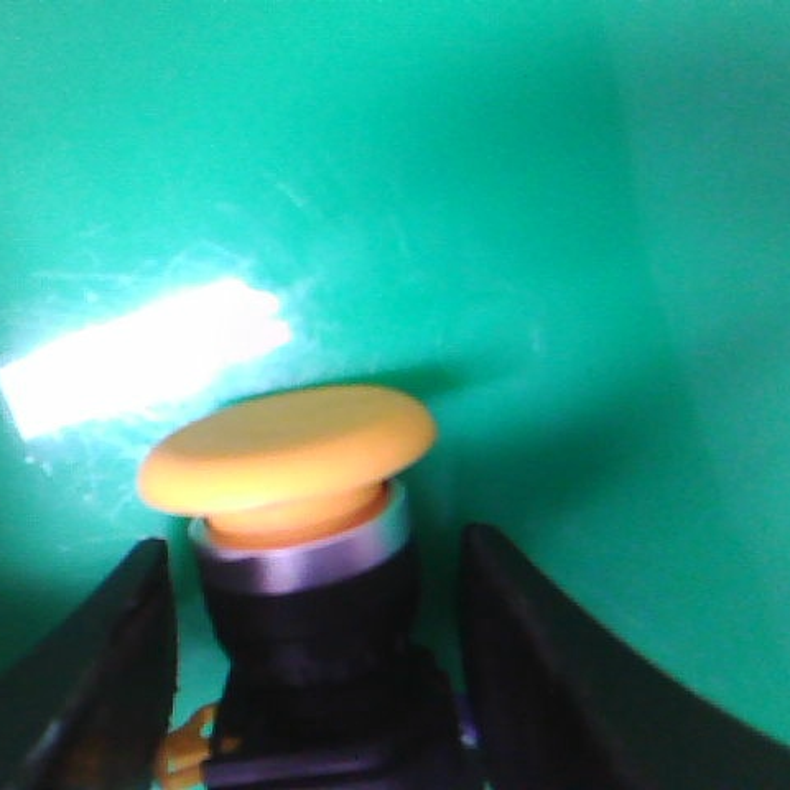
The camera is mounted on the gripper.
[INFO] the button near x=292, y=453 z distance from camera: 10 cm
